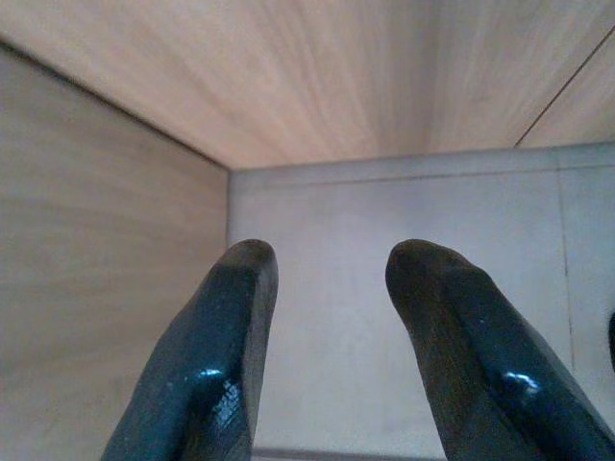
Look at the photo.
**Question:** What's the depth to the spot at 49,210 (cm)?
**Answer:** The spot at 49,210 sits about 37.8 cm away.

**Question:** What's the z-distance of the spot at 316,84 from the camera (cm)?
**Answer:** Depth: 41.7 cm.

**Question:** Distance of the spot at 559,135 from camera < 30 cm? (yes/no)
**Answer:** no

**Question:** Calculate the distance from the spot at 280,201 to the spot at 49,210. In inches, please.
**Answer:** Around 16.3 in.

